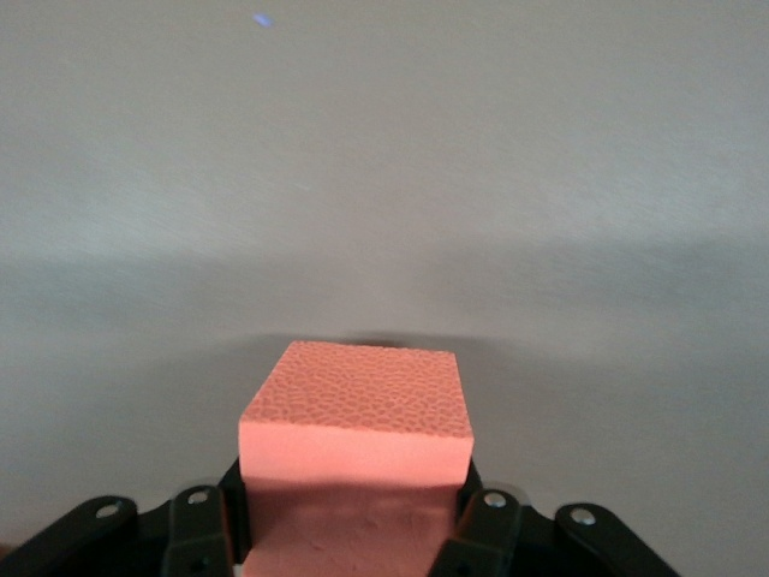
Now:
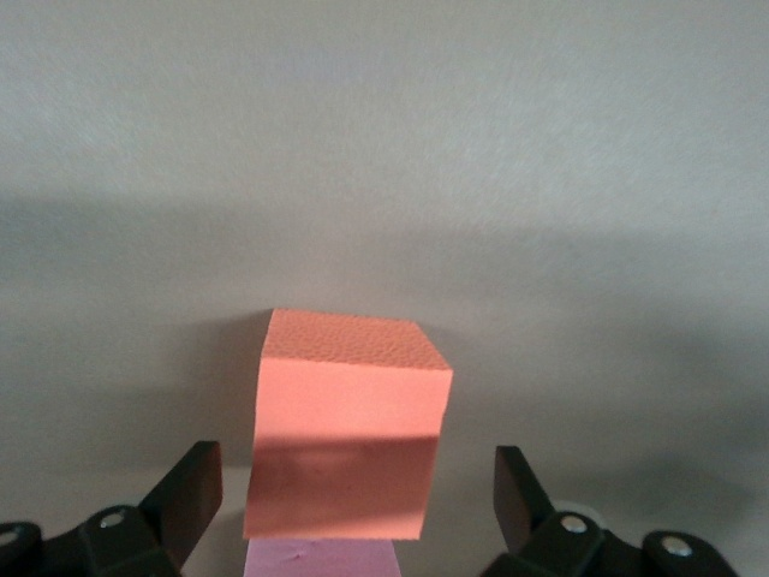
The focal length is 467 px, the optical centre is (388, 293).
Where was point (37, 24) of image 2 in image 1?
[540, 364]
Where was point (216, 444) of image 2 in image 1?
on the gripper
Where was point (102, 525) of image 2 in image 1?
on the gripper
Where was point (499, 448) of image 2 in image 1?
on the gripper
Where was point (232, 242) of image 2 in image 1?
[673, 504]
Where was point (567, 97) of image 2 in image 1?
out of view
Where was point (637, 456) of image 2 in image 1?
out of view
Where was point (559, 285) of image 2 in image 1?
out of view
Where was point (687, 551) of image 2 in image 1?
on the gripper
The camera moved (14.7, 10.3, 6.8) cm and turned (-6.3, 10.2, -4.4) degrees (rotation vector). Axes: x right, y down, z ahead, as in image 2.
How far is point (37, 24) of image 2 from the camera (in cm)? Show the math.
In image 1: (540, 364)
Lens distortion: small
Without the rotation = (540, 364) rotated by (6.3, -10.2, 4.4) degrees = (447, 318)
Parallax in x = 447 - 37 = 410 px
Pixels from centre = 447 - 388 = 59 px
Depth = (focal length · move right - pixels from centre · move ahead) / parallax = (467 · 14.7 - 59 · 6.8) / 410 = (6864.9 - 401.2) / 410 = 6463.7 / 410 = 15.8 cm
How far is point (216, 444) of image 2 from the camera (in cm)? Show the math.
In image 1: it moves with the camera, so can't triangulate
Depth by eye ≈ 14.7 cm
